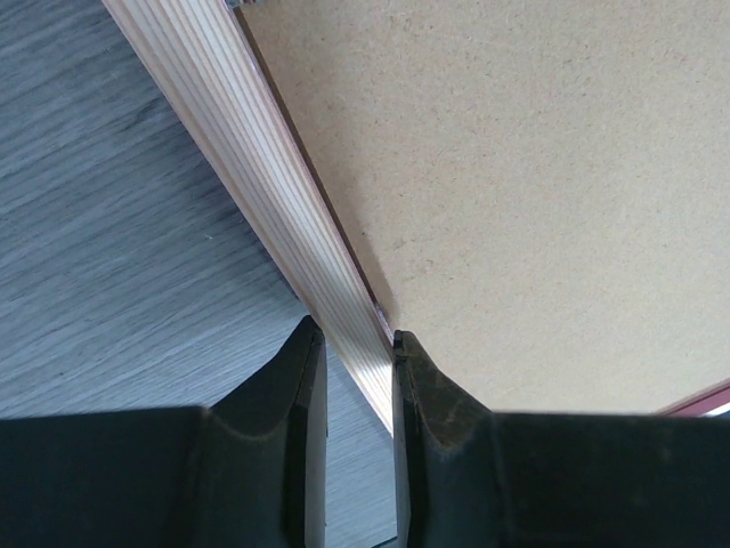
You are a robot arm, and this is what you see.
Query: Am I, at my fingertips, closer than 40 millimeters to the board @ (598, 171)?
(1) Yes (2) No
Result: 2
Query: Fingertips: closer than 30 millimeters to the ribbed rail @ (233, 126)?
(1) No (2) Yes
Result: 1
